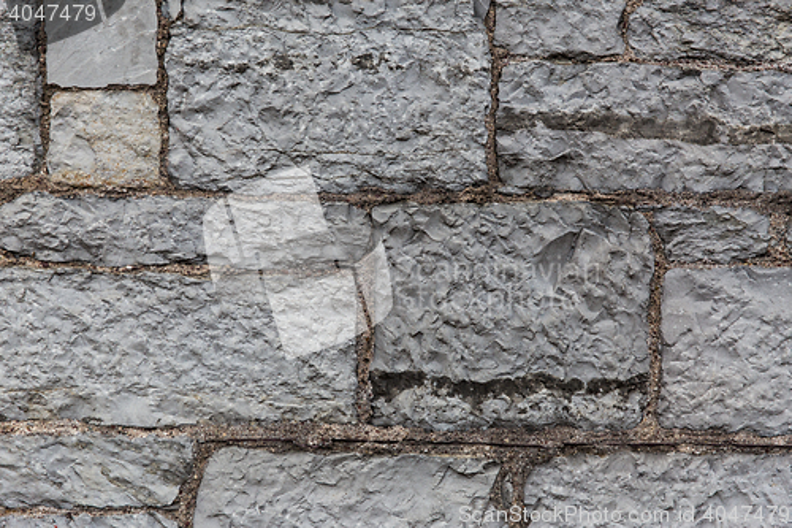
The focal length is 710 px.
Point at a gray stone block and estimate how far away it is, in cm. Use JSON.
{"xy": [514, 317], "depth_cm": 115.2}
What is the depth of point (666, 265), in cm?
116.9
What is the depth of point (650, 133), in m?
1.16
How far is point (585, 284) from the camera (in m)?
1.15
